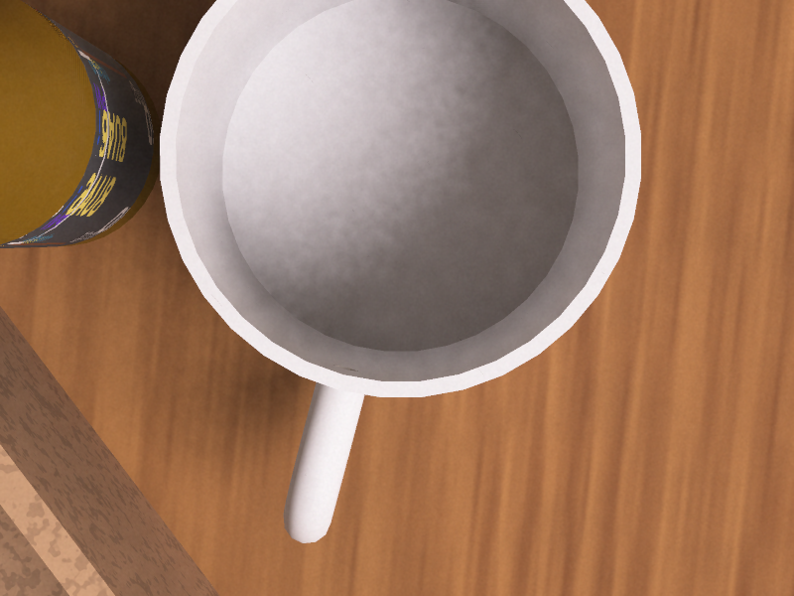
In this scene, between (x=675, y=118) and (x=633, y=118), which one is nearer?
(x=633, y=118)

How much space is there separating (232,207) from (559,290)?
8.9 centimetres

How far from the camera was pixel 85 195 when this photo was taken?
0.321 metres

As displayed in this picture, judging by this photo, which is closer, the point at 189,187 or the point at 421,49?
the point at 189,187

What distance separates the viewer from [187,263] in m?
0.311

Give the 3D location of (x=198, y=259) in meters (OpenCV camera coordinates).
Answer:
(-0.037, -0.007, 0.311)

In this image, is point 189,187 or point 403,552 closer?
point 189,187

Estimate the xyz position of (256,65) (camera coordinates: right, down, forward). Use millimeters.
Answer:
(-33, -55, 388)

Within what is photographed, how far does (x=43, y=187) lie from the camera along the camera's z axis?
0.954 ft

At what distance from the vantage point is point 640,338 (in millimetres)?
397

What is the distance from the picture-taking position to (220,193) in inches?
15.19

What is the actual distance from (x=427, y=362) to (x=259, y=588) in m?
0.082

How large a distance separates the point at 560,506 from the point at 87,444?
0.113m

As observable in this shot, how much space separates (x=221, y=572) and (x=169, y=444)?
3.4 cm

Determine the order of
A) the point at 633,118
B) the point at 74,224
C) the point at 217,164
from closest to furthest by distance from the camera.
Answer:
the point at 633,118
the point at 74,224
the point at 217,164

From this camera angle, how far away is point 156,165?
0.389 metres

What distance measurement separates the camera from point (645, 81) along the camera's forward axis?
0.395m

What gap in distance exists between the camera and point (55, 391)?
0.389 m

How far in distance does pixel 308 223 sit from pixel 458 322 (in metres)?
0.043

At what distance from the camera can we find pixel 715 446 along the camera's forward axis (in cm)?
39.8

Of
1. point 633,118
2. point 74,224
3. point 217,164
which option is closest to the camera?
point 633,118

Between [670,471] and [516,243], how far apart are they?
2.62 inches

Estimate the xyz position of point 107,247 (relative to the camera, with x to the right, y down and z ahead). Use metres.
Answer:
(-0.069, -0.012, 0.396)
